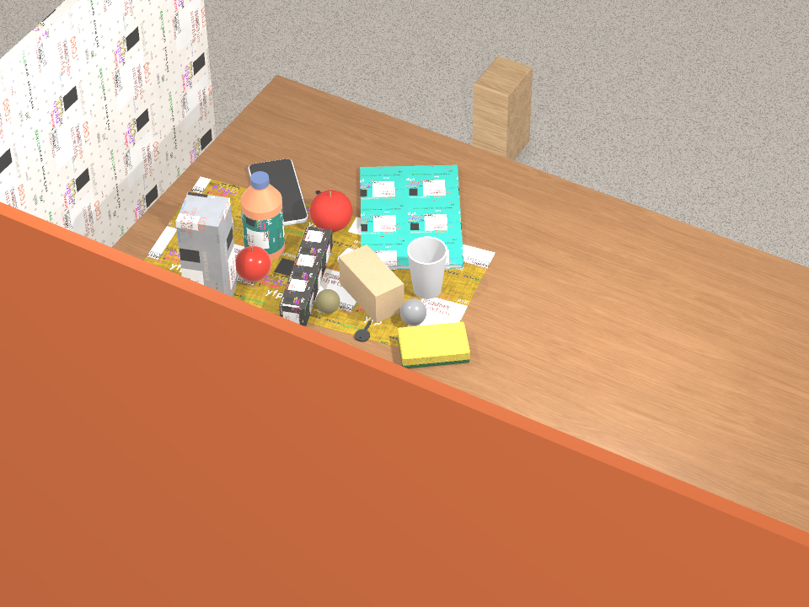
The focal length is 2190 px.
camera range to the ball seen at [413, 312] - 11.4 ft.
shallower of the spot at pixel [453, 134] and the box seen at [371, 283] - The box seen at [371, 283].
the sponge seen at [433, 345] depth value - 11.3 ft.
